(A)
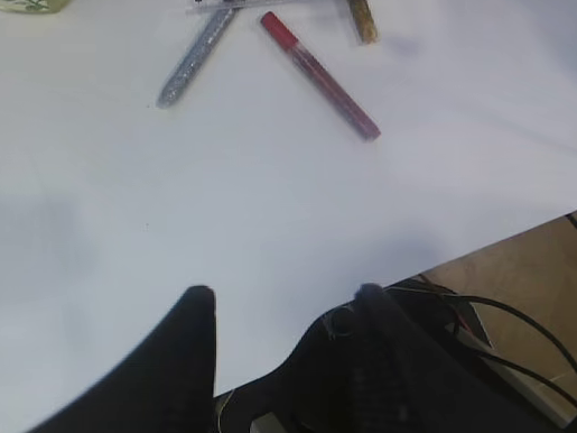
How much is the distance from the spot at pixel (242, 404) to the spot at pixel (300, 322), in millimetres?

about 633 millimeters

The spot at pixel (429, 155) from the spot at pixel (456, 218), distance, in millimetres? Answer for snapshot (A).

about 55 millimeters

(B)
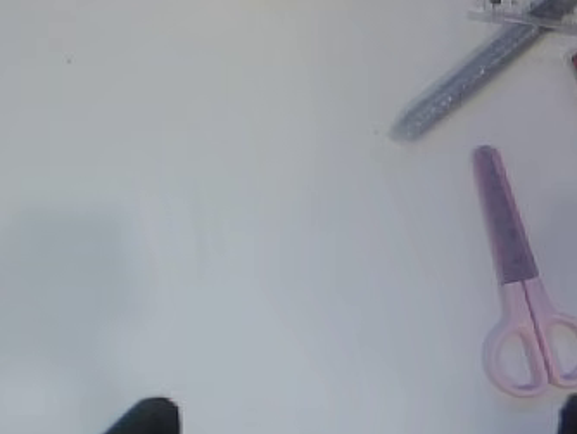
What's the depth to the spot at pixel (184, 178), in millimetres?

about 403 millimeters

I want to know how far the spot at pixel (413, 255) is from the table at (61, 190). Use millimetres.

about 166 millimeters

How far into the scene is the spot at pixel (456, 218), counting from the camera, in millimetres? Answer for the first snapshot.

about 441 millimeters

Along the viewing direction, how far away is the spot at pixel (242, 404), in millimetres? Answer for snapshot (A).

about 985 millimeters

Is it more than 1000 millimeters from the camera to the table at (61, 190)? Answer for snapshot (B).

no

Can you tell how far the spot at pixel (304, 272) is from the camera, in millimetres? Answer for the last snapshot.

about 396 millimeters

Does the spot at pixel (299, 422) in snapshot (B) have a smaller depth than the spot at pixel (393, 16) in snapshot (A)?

yes

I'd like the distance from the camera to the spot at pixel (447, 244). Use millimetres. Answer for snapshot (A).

about 437 millimeters

